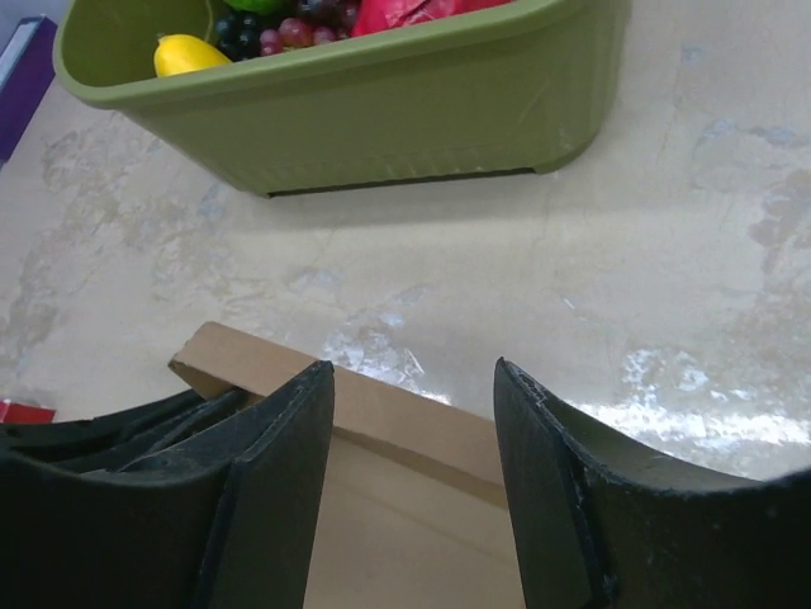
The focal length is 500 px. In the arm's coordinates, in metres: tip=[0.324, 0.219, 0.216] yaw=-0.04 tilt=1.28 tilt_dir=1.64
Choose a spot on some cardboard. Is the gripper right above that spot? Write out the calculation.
Cardboard: at (415, 532)
Going straight down, the gripper lands at: (471, 416)
Offset right in the image ≈ -0.069 m
Offset up in the image ≈ -0.050 m
Image right, in the arm's axes = (cos(yaw), sin(yaw)) = (cos(-0.04), sin(-0.04)) = (0.999, -0.040)
Image up, in the arm's axes = (-sin(yaw), cos(yaw)) = (0.040, 0.999)
Move = offset right × image right + offset up × image up = -0.069 × (0.999, -0.040) + (-0.050) × (0.040, 0.999) = (-0.071, -0.047) m
New position = tip + move = (0.324, 0.219) + (-0.071, -0.047) = (0.253, 0.172) m
Distance to move = √((-0.071)² + (-0.047)²) = 0.085 m
Lined up (within 0.02 m)? 0.085 ≥ 0.02, so no
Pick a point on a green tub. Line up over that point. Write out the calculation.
Green tub: at (504, 88)
Going straight down, the gripper lands at: (471, 416)
Offset right in the image ≈ 0.027 m
Offset up in the image ≈ 0.177 m
Image right, in the arm's axes = (cos(yaw), sin(yaw)) = (cos(-0.04), sin(-0.04)) = (0.999, -0.040)
Image up, in the arm's axes = (-sin(yaw), cos(yaw)) = (0.040, 0.999)
Move = offset right × image right + offset up × image up = 0.027 × (0.999, -0.040) + 0.177 × (0.040, 0.999) = (0.034, 0.176) m
New position = tip + move = (0.324, 0.219) + (0.034, 0.176) = (0.358, 0.395) m
Distance to move = √(0.034² + 0.176²) = 0.179 m
Lined up to begin with (within 0.02 m)? 0.179 ≥ 0.02, so no
